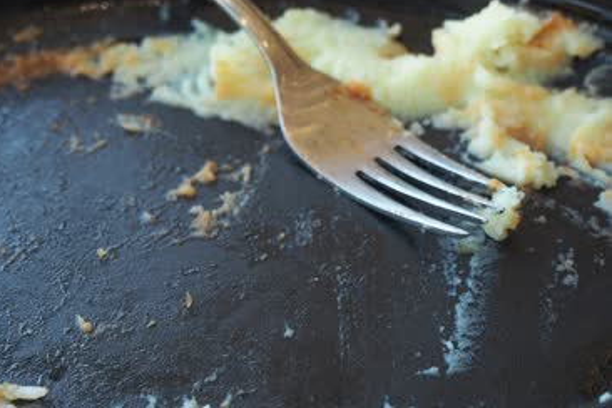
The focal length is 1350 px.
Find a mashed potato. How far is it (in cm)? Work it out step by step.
Pixel: (402, 81)
Endpoints: (61, 61), (607, 111)
Span in pixels = √((607 − 61)² + (111 − 61)²) = 548 px
Real span ≈ 13.8 cm
Depth = focal length × real span ÷ span in pixels = 1350 × 13.8 ÷ 548 = 34.0 cm
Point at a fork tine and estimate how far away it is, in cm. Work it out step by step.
Pixel: (395, 208)
Endpoints: (336, 183), (467, 234)
Span in pixels = √((467 − 336)² + (234 − 183)²) = 141 px
Real span ≈ 3.2 cm
Depth = focal length × real span ÷ span in pixels = 1350 × 3.2 ÷ 141 = 30.6 cm
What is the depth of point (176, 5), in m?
0.376
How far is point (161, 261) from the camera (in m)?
0.305
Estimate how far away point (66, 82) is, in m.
0.355
